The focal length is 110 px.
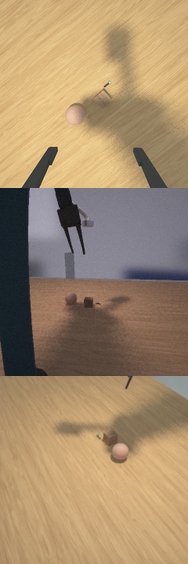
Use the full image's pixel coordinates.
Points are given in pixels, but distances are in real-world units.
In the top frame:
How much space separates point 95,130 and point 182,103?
280 millimetres

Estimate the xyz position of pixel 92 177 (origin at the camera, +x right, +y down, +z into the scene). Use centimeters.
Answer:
(-0.6, 25.8, 34.5)

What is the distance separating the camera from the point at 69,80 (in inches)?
13.82

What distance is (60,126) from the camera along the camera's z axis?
0.351 m

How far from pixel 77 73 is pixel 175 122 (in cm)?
33.9

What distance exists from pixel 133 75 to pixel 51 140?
32.6cm

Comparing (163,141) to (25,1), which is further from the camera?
(25,1)

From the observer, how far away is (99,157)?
34.5cm

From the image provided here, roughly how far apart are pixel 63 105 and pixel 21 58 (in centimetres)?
20.1

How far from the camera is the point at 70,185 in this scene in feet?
1.141

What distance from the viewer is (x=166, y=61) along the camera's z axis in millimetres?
339

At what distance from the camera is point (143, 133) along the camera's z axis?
34.0 cm

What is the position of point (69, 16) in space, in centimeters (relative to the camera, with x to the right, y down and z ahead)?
(-7.8, -24.4, 35.3)

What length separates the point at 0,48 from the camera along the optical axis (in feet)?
1.184

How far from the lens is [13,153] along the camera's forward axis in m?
0.356
